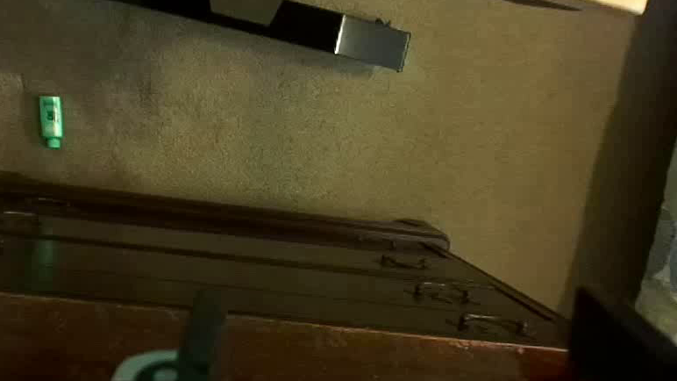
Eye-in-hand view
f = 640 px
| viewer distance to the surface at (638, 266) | 1.4 meters. |
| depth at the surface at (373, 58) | 1.2 meters. |
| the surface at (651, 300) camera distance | 1.2 meters. |
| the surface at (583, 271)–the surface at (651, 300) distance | 0.2 meters. |
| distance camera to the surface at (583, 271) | 1.4 meters. |
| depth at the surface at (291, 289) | 0.7 meters. |
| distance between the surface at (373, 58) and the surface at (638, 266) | 0.7 meters. |
